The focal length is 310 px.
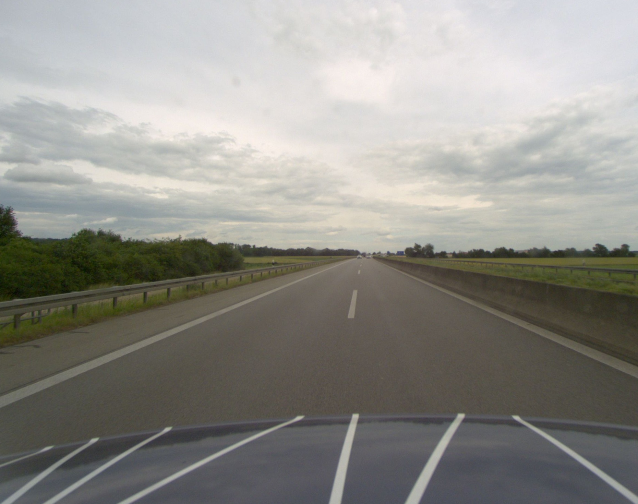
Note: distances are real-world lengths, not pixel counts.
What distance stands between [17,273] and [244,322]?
93.9 ft

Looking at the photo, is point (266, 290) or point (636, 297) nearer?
point (636, 297)

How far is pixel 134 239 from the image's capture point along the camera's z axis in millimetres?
68988

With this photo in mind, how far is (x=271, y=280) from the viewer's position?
21.8 m

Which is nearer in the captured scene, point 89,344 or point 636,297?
point 636,297

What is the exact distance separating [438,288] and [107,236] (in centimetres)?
7110

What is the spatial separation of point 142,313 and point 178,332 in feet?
10.9

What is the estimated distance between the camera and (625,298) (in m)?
4.86

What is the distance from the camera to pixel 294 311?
9.48 m

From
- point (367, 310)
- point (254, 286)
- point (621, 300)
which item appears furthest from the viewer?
point (254, 286)

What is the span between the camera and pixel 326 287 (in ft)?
53.3

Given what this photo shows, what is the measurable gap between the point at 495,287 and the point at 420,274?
11.1 metres

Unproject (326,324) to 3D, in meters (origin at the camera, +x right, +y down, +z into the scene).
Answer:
(0.24, 1.75, 7.53)

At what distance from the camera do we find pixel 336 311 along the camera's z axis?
9104mm

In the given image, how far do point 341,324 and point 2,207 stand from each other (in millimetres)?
52704

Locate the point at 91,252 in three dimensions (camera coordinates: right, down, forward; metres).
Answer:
(-22.07, 0.11, 33.85)

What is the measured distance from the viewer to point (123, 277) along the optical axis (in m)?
38.6

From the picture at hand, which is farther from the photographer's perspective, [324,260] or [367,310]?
[324,260]

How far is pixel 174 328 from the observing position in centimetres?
799

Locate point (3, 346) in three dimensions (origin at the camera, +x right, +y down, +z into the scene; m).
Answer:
(-5.83, 1.78, 6.60)

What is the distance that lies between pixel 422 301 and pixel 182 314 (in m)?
7.58

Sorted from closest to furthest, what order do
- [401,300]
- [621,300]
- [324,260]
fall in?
[621,300], [401,300], [324,260]

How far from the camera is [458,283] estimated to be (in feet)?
38.9
